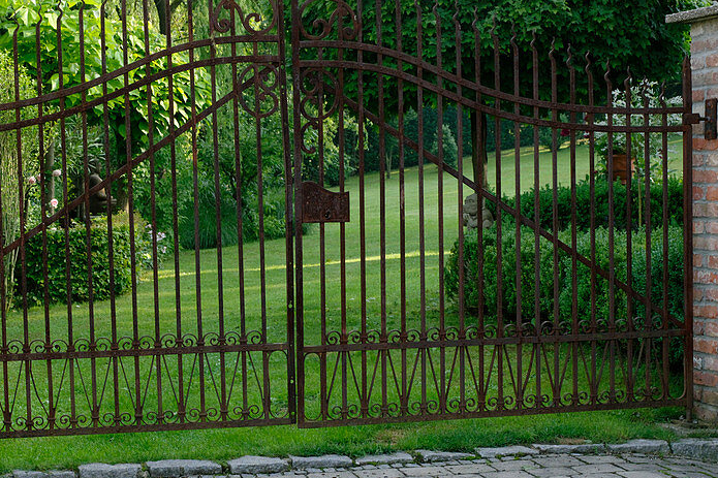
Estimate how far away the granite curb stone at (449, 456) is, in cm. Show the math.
Edge pixels: (418, 456), (475, 456)
Real span ~ 28.7 cm
Apparent span = 475 - 418 = 57 px
Focal length ~ 1070 px
Depth = focal length * real span / apparent span = 1070 * 28.7 / 57 = 538.8 cm
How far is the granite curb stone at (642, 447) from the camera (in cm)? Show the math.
Edge pixels: (608, 446), (669, 447)
Real span ~ 30.9 cm
Apparent span = sqrt((669 - 608)**2 + (447 - 446)**2) = 61 px
Depth = focal length * real span / apparent span = 1070 * 30.9 / 61 = 542.0 cm
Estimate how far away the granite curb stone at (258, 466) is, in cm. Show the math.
Edge pixels: (228, 464), (288, 464)
Real span ~ 29.3 cm
Apparent span = 288 - 228 = 60 px
Depth = focal length * real span / apparent span = 1070 * 29.3 / 60 = 522.5 cm
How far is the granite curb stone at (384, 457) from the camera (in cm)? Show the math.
Edge pixels: (354, 460), (413, 457)
Real span ~ 29.1 cm
Apparent span = sqrt((413 - 354)**2 + (460 - 457)**2) = 59 px
Depth = focal length * real span / apparent span = 1070 * 29.1 / 59 = 527.7 cm
